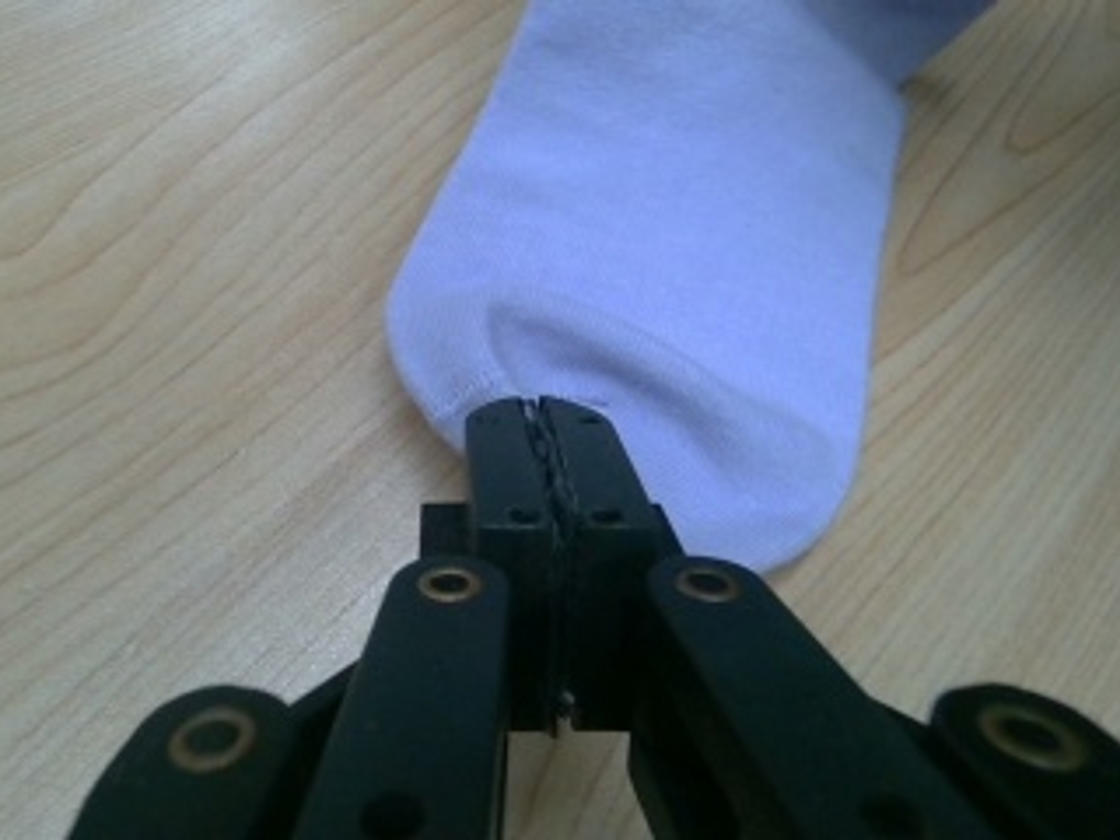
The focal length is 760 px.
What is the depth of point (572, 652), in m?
0.076
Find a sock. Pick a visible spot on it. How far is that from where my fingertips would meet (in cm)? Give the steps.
Where the fingertips would meet: pixel (516, 470), depth ≈ 11.4 cm
Sock: pixel (638, 271), depth ≈ 12.7 cm
Ahead = object depth - fingertip depth = 12.7 - 11.4 = 1.3 cm
Right of the fingertips ≈ 2.2 cm
Down from the fingertips ≈ -3.2 cm
Straight-line distance = √(ahead² + right² + down²) = √(1.3² + 2.2² + (-3.2)²) = 4.1 cm
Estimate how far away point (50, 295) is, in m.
0.134
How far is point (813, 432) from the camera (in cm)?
11.1
